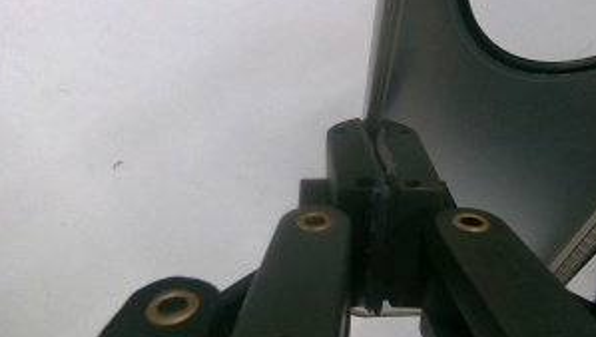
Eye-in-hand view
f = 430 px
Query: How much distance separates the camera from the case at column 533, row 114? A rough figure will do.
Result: approximately 12 centimeters
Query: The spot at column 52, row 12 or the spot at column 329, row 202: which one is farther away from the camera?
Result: the spot at column 52, row 12
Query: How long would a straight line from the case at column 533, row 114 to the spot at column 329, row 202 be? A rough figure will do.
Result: approximately 7 centimeters
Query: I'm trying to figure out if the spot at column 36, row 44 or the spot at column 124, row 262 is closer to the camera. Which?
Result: the spot at column 124, row 262
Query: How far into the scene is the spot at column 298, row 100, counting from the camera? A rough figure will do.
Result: approximately 28 centimeters
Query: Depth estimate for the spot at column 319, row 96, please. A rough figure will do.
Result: approximately 29 centimeters
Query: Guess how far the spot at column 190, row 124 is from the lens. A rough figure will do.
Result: approximately 26 centimeters
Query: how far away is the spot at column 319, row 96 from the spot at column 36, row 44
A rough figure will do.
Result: approximately 17 centimeters
